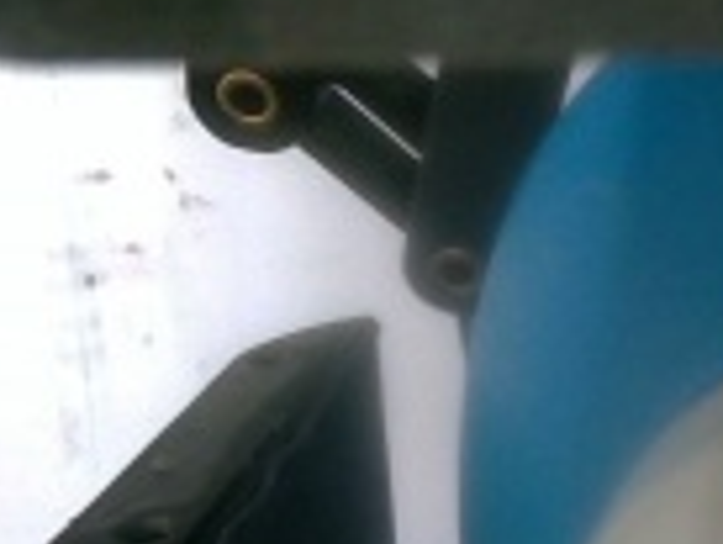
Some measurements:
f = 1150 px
Relative to the camera, is the surface at x=50, y=335 farther off than the surface at x=298, y=483? Answer in JSON.

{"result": true}

which is deeper the surface at x=39, y=509 or the surface at x=266, y=382
Answer in JSON.

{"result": "surface at x=39, y=509"}

Tell me the distance from the viewpoint to the surface at x=34, y=509. (Unit: centimetres) Answer in JSON.

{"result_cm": 40}

distance from camera to the surface at x=18, y=541 (centimetres)? Answer in JSON.

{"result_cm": 40}

